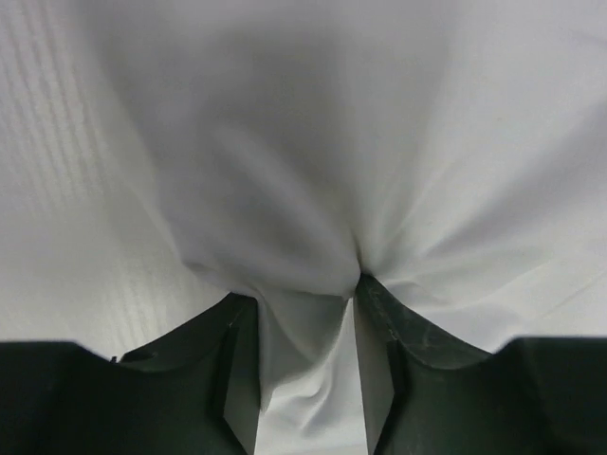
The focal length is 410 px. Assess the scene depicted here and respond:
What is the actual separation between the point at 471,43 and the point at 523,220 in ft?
0.184

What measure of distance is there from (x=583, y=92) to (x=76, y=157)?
0.422ft

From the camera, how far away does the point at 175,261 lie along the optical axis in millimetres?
123

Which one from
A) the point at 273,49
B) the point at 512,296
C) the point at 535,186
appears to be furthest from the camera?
the point at 512,296

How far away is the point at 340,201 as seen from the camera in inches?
4.52

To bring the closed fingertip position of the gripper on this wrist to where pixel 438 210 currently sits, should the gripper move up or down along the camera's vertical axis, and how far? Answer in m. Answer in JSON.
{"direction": "up", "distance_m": 0.023}

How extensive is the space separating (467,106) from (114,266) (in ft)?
0.362

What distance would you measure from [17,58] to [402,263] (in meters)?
0.111

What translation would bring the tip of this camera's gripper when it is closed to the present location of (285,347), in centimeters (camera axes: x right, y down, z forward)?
(-0.8, 2.2, -1.2)

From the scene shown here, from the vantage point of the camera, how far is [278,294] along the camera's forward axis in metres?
0.126

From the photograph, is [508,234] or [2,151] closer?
[2,151]

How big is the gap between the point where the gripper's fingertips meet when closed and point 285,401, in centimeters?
5.0

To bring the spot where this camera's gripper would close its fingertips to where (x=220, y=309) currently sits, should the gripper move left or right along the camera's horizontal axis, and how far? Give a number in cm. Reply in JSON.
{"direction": "left", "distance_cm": 2.3}

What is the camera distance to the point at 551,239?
12.7 centimetres

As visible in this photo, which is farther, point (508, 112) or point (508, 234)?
point (508, 234)

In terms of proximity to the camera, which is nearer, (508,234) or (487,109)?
(487,109)

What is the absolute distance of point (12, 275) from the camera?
12.6 centimetres

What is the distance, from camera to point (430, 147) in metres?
0.108

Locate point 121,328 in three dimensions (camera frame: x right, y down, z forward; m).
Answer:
(-0.063, 0.035, 0.144)

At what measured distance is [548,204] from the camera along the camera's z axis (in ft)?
0.389

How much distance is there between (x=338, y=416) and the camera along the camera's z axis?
170 millimetres

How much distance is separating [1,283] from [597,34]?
181mm

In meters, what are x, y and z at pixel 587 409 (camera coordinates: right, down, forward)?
(0.022, 0.014, 0.030)

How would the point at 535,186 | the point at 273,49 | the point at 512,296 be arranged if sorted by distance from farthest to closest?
the point at 512,296, the point at 535,186, the point at 273,49

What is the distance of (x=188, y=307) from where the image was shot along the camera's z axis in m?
0.139

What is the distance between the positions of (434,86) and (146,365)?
86 millimetres

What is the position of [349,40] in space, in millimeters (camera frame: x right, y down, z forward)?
(10, -41, 90)
